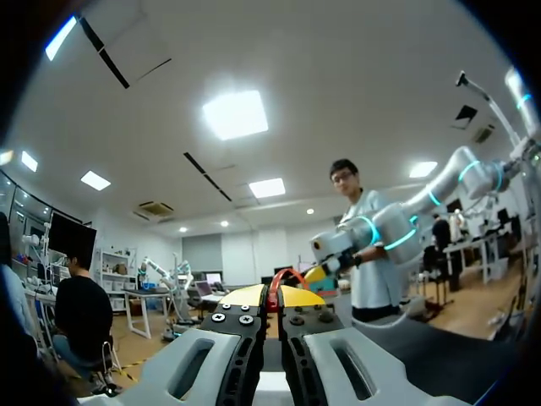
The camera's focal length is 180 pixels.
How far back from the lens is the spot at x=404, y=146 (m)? 2.343 metres
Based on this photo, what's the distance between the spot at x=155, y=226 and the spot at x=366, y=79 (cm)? 549.6 centimetres
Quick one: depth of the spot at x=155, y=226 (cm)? 423.2 centimetres
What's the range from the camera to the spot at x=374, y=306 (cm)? 68.0 centimetres
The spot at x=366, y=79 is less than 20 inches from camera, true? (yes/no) no
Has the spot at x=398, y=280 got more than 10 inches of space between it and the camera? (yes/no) yes
